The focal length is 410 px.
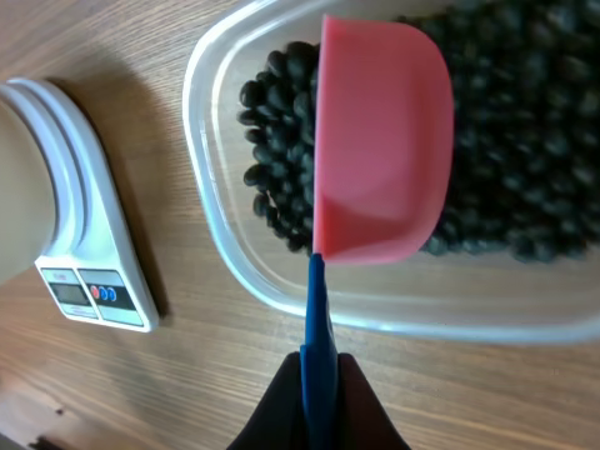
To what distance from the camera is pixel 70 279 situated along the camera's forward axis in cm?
38.4

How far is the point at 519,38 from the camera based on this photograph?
0.12 meters

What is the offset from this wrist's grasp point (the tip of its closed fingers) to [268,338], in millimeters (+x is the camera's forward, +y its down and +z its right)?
(195, 46, -27)

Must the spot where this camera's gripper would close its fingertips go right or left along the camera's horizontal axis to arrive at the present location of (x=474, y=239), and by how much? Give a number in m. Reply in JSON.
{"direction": "right", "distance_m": 0.061}

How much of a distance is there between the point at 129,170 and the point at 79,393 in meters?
0.36

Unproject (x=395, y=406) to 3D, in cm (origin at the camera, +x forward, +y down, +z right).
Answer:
(24.4, 11.1, 5.9)

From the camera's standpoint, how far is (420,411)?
0.769 ft

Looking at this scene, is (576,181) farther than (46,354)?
No

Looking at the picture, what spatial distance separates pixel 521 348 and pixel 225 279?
193 mm

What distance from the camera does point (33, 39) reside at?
335 mm

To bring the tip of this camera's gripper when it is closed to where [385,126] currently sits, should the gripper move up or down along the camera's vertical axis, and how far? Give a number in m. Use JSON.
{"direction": "up", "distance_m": 0.062}

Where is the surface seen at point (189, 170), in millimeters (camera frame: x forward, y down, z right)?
(280, -37, -75)

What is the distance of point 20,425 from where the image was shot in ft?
2.40

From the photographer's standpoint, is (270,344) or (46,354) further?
(46,354)

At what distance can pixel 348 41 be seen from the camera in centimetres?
11.4

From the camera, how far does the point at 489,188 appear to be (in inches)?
5.63

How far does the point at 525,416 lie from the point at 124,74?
0.32 m

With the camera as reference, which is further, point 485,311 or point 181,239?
point 181,239

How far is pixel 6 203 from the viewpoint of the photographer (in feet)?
0.89

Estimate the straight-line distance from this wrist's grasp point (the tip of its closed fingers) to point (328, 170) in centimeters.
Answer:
5.3

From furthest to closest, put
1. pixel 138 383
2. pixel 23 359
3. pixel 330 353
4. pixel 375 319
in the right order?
pixel 23 359, pixel 138 383, pixel 375 319, pixel 330 353

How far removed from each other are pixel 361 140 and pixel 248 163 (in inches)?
2.89

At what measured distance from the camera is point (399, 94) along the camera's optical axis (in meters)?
0.11

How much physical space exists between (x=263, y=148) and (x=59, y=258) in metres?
0.30

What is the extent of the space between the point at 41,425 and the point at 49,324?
0.27 meters

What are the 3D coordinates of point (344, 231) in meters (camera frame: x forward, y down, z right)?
(0.116, 0.002, 0.013)

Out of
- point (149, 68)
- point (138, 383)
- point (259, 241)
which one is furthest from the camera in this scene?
point (138, 383)
